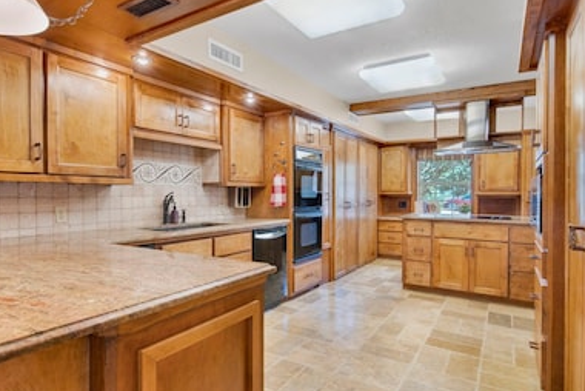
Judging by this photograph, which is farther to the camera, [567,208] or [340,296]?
[340,296]

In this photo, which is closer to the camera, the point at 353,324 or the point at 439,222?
the point at 353,324

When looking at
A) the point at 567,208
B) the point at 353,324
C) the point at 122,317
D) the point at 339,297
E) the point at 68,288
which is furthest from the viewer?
the point at 339,297

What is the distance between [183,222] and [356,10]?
90.5 inches

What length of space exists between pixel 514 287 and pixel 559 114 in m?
2.63

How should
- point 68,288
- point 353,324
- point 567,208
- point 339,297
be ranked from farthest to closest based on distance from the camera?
point 339,297, point 353,324, point 567,208, point 68,288

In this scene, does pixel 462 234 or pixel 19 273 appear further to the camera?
pixel 462 234

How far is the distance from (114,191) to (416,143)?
5.46 m

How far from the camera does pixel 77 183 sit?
255 centimetres

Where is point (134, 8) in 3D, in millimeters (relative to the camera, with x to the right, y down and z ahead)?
(-827, -971, 1877)

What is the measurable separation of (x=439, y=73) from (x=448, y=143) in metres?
2.57

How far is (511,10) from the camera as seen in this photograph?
275 cm

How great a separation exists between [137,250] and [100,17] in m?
1.29

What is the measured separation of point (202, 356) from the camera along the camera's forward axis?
1.07m

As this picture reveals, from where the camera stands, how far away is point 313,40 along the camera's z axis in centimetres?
317

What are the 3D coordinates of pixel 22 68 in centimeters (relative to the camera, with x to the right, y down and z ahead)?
(-156, -73, 205)

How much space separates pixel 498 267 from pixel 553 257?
224 cm

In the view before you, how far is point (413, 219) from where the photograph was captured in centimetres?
453

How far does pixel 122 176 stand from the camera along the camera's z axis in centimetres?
259

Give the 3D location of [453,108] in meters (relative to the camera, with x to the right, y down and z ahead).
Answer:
(2.15, -1.17, 5.04)

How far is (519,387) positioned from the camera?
2312 millimetres

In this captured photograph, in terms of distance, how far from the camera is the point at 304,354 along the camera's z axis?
8.91 feet

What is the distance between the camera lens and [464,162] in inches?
262
